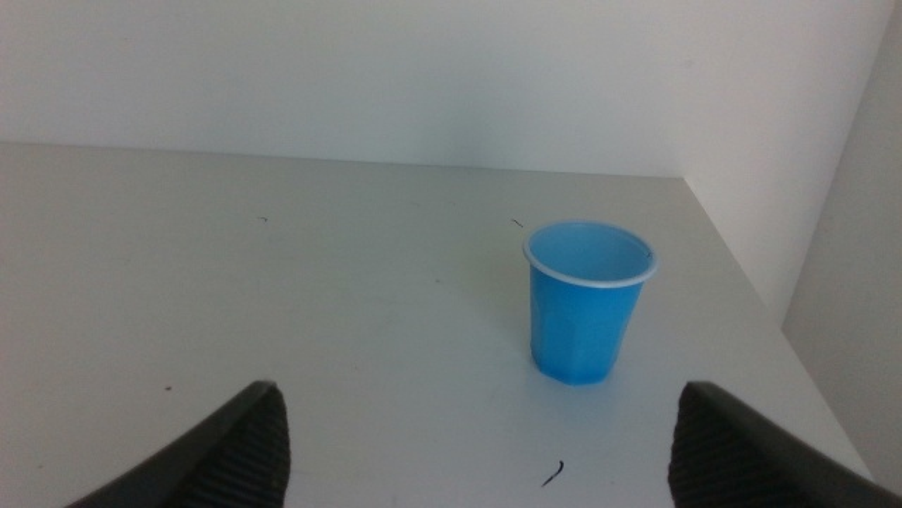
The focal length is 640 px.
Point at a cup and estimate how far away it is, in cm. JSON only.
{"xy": [589, 302], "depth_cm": 32.6}
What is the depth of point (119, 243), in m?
0.466
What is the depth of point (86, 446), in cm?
30.9
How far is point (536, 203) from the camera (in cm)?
57.1
